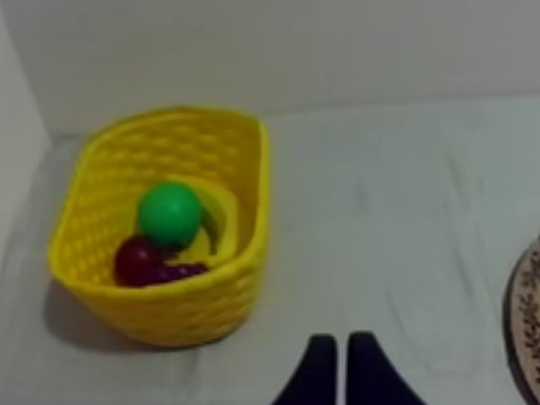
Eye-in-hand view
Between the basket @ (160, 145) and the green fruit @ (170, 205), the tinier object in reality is the green fruit.
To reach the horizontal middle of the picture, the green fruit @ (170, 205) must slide right.
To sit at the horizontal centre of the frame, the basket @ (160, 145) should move right.
